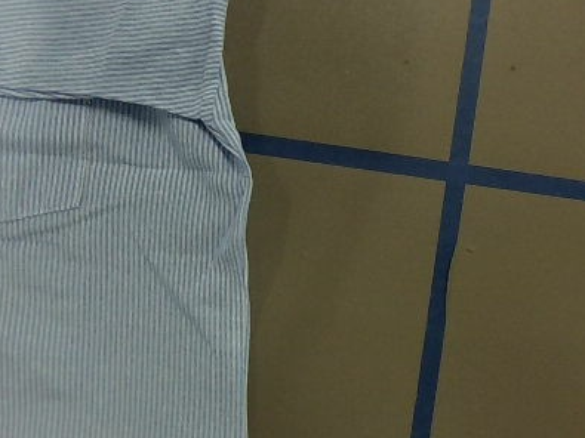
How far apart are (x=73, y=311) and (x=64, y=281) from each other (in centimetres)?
1.5

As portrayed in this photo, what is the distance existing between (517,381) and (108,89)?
24.6 cm

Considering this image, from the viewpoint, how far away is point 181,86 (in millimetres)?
329

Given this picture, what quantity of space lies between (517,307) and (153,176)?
0.193 meters

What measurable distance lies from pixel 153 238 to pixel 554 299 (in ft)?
0.664

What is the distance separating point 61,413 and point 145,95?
0.156m

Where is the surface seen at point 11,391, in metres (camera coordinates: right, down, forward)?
(-0.132, 0.081, 0.338)

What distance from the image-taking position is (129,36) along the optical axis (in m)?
0.325

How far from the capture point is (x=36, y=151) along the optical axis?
33.5 cm

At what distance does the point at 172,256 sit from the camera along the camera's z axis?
1.109ft

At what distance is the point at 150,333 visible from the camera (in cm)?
33.9

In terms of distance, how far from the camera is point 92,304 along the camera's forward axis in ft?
1.113

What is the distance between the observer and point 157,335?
1.113 ft

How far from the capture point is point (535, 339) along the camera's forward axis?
1.120 ft

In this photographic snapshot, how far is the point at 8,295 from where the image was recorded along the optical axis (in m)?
0.340

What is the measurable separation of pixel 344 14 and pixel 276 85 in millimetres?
50

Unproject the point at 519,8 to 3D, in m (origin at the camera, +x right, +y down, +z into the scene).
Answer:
(0.116, -0.108, 0.339)

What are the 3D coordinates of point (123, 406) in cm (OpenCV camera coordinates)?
(-8.0, 8.9, 33.9)
